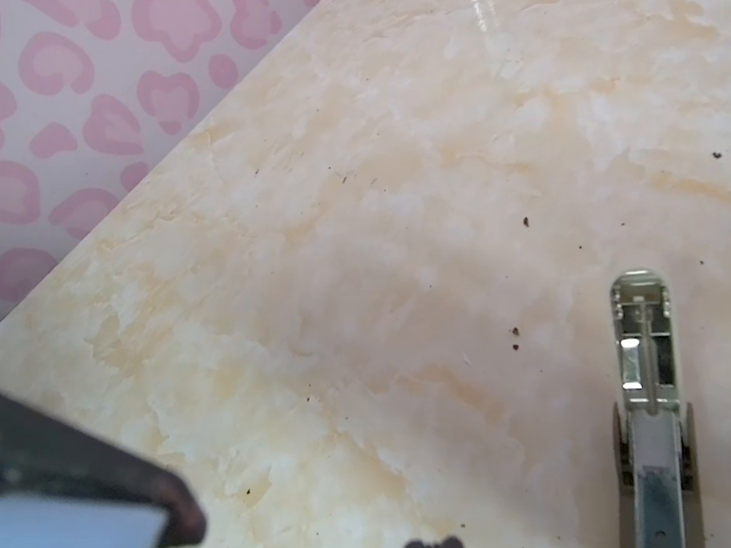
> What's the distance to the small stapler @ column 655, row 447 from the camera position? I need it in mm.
about 177 mm
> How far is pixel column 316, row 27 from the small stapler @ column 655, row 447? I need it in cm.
about 49.0 cm
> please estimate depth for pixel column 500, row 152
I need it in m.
about 0.326 m
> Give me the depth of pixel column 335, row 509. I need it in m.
about 0.253 m
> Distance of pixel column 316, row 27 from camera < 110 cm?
yes
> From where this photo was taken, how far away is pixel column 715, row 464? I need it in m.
about 0.185 m
